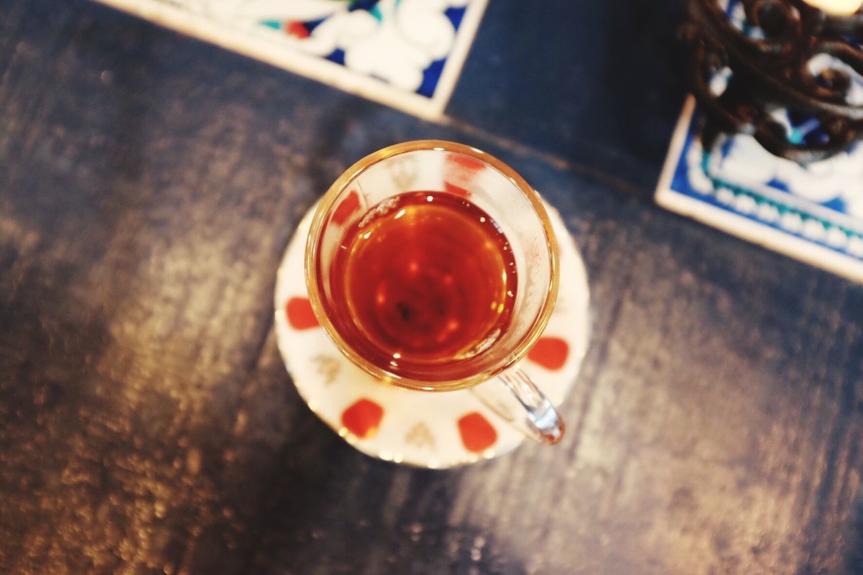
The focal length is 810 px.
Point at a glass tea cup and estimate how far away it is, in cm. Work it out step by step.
Position in the image: (526, 254)
Opposite edges: (370, 156), (557, 440)
Apparent size = √((557 − 370)² + (440 − 156)²) = 340 px
Physical size ≈ 9.3 cm
Distance from the camera = focal length × physical size / apparent size = 810 × 9.3 / 340 = 22.2 cm
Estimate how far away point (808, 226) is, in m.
0.278
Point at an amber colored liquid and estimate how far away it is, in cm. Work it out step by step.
Position in the image: (422, 283)
Opposite edges: (361, 354), (484, 212)
Apparent size = √((484 − 361)² + (354 − 212)²) = 188 px
Physical size ≈ 5.6 cm
Distance from the camera = focal length × physical size / apparent size = 810 × 5.6 / 188 = 24.1 cm
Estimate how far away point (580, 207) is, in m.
0.274
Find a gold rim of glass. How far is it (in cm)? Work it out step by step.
Position in the image: (315, 252)
Opposite edges: (322, 199), (541, 335)
Apparent size = √((541 − 322)² + (335 − 199)²) = 258 px
Physical size ≈ 6.8 cm
Distance from the camera = focal length × physical size / apparent size = 810 × 6.8 / 258 = 21.3 cm
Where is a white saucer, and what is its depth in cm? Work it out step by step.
Position in the image: (410, 409)
Opposite edges: (293, 381), (578, 368)
Apparent size = √((578 − 293)² + (381 − 368)²) = 285 px
Physical size ≈ 8.6 cm
Distance from the camera = focal length × physical size / apparent size = 810 × 8.6 / 285 = 24.4 cm
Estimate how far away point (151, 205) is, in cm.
26.9
